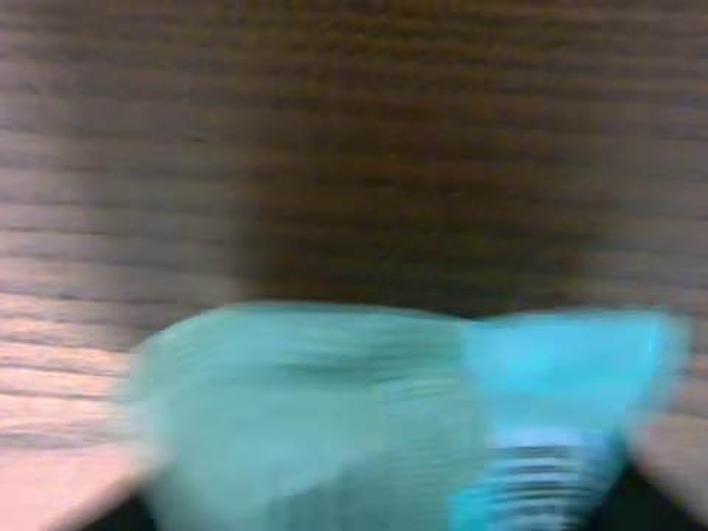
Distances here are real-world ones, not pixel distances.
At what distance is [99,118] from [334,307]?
4.9 cm

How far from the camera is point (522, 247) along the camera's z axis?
3.21 inches

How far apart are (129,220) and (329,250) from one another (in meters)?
0.035

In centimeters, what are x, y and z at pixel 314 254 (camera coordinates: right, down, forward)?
(-0.7, -0.2, 8.4)

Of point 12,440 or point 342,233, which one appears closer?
point 342,233

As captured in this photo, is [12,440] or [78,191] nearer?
[78,191]

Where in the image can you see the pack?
[381, 413]

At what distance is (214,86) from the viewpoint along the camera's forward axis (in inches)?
2.83

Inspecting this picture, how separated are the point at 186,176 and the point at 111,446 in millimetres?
70

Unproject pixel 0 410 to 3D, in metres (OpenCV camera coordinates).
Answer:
(-0.077, 0.032, 0.106)

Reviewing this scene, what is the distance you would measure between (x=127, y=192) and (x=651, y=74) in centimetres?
8.4

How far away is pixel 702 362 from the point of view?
0.301 ft

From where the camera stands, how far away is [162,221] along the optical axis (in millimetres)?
83

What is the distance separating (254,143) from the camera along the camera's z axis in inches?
2.98

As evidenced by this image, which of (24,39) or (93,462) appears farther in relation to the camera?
(93,462)

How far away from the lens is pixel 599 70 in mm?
68

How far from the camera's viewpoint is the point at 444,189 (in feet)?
0.254

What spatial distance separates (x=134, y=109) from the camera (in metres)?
0.074
